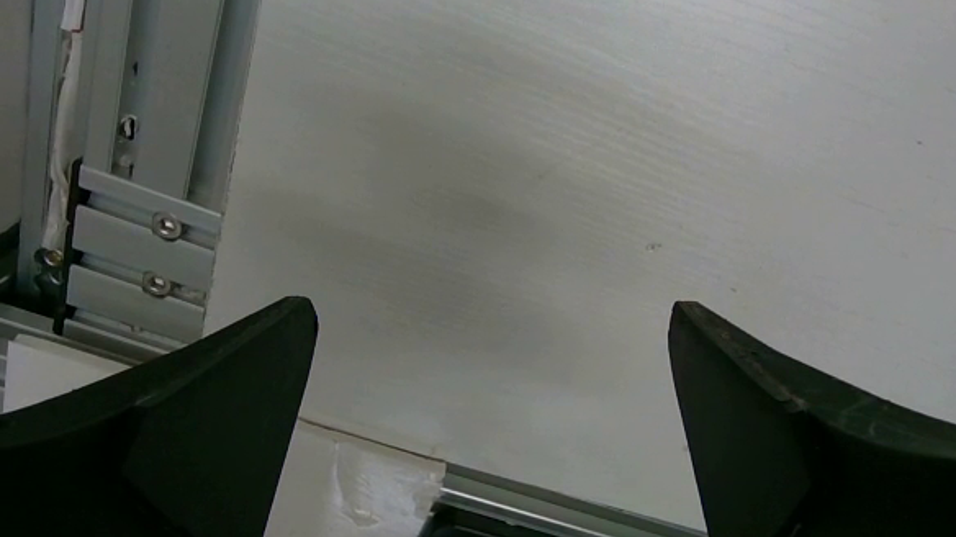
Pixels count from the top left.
- The aluminium rail at column 148, row 89 — how far ahead of the fingertips along the approach axis? Give it in cm. Number only.
= 11.0
- How far left or right of the fingertips is the aluminium rail at column 148, row 89? Give it in cm.
= left 12.9
